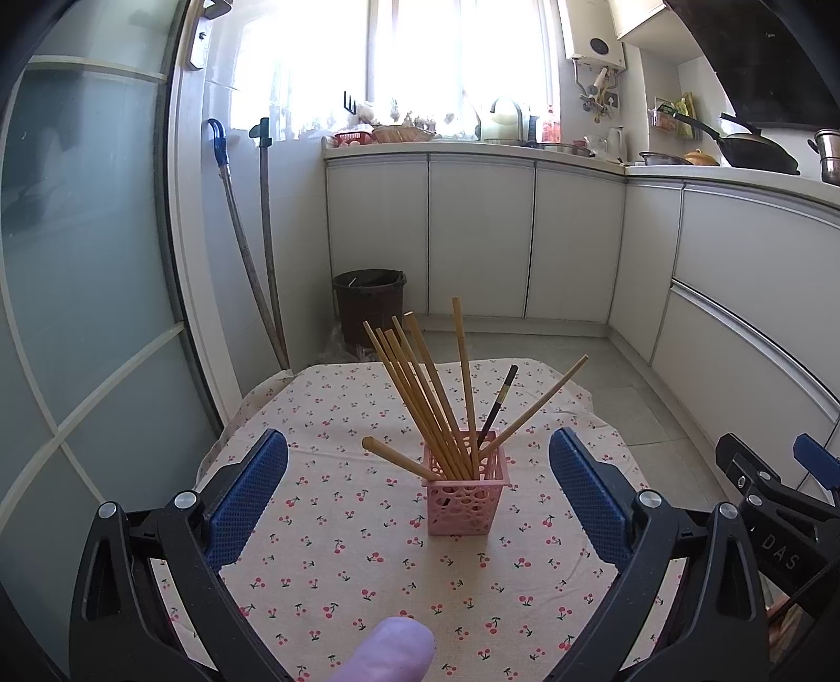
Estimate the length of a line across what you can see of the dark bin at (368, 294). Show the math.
Physical span ≈ 21.6 cm
Opposite edges: (339, 310), (402, 306)
Span in the image = √((402 - 339)² + (310 - 306)²) = 63 px
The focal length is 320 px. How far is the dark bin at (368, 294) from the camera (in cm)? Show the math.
Distance from the camera = focal length × physical span / span in the image = 320 × 21.6 / 63 = 109.7 cm
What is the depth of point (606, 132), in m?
1.284
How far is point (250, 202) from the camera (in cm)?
66.0
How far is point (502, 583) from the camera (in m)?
0.246
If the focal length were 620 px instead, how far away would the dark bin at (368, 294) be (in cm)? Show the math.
Distance from the camera = focal length × physical span / span in the image = 620 × 21.6 / 63 = 212.6 cm
